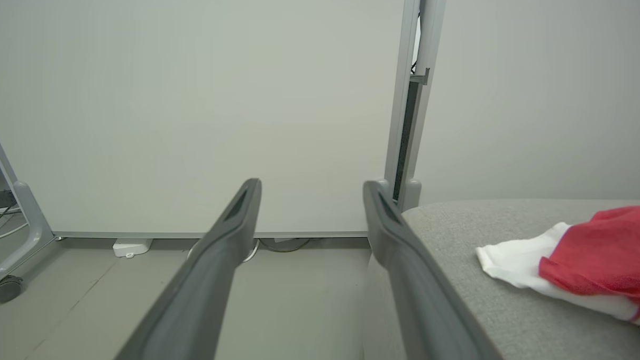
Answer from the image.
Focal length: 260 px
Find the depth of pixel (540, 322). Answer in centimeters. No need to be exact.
19 centimeters
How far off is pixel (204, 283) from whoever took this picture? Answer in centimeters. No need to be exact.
6 centimeters
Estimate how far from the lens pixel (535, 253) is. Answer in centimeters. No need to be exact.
25 centimeters
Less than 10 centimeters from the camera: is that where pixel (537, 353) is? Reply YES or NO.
NO
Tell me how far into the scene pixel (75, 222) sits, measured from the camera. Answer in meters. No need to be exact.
0.70 meters
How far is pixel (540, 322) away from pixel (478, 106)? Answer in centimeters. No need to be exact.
51 centimeters
